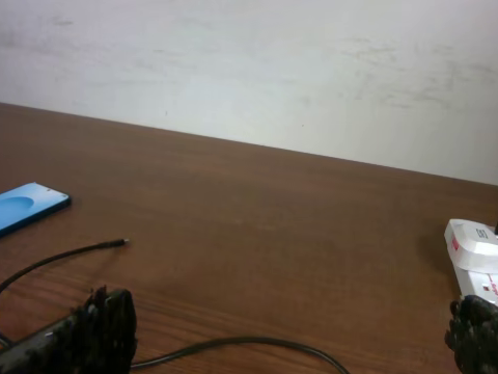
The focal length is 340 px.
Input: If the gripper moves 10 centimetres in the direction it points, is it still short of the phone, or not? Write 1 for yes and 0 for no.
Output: 1
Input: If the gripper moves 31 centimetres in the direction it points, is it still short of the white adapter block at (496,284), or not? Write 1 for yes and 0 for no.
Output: 0
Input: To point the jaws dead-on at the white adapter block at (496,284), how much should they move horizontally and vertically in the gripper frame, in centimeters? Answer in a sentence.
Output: Go 19 centimetres to the right and 15 centimetres down.
